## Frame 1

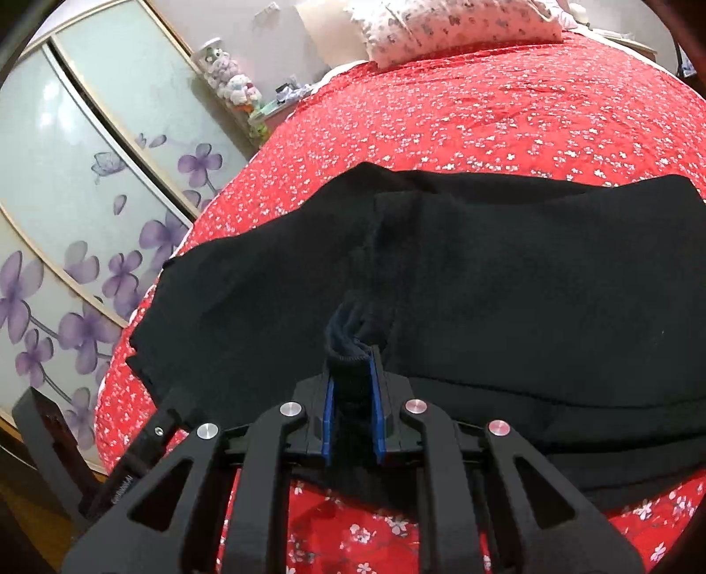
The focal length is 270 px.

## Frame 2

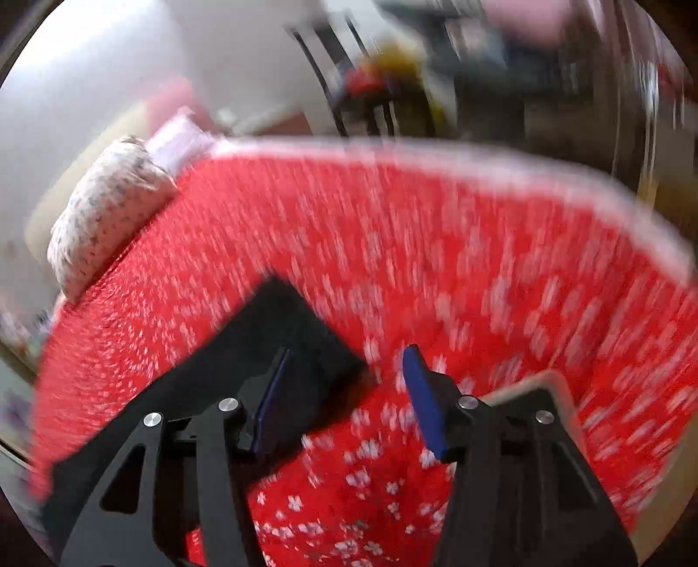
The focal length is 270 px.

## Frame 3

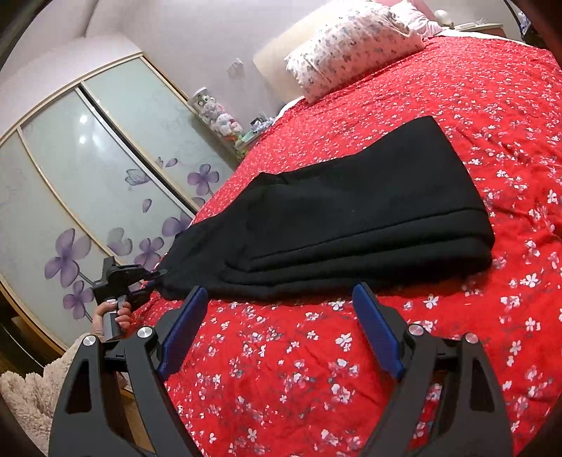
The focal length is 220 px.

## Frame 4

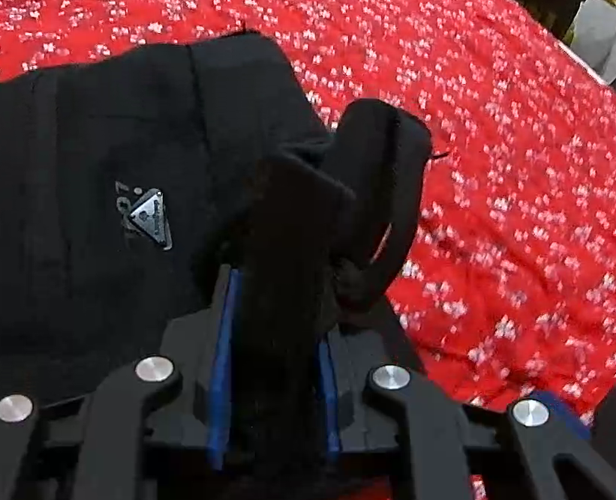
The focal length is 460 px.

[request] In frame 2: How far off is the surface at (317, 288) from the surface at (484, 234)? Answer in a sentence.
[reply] The 3D distance between the surface at (484, 234) and the surface at (317, 288) comes to 16.7 cm.
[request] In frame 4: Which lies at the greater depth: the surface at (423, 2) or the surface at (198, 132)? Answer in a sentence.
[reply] Comparing how far the surface at (423, 2) and the surface at (198, 132) are from the camera, the farther is the surface at (423, 2).
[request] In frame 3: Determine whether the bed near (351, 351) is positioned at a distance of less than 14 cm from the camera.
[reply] Yes.
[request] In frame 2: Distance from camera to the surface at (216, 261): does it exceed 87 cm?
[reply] No.
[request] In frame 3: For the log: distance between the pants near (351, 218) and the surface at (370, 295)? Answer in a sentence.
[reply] A straight line from the pants near (351, 218) to the surface at (370, 295) would be 10.3 cm long.
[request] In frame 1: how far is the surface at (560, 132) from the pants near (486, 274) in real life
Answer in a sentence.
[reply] The real-world distance between the pants near (486, 274) and the surface at (560, 132) is approximately 23.1 cm.
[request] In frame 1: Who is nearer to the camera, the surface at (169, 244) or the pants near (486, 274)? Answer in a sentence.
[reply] Looking at the surface at (169, 244) and the pants near (486, 274), the camera sits closer to the pants near (486, 274).
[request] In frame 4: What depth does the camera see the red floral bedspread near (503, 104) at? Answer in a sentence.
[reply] Looking through the camera, the red floral bedspread near (503, 104) is about 38.8 cm away.
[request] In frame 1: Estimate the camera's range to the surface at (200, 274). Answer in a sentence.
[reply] The z-distance from the camera to the surface at (200, 274) is 28.0 cm.
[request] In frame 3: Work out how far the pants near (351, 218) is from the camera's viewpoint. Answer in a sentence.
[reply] The range from the camera to the pants near (351, 218) is 19.2 cm.
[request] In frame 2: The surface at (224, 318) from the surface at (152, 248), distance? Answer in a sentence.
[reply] The surface at (224, 318) and the surface at (152, 248) sit about 50.2 cm from each other.
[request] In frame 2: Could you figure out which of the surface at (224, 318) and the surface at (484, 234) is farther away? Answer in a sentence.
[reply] From the camera's viewpoint, the farther of the surface at (224, 318) and the surface at (484, 234) is the surface at (224, 318).
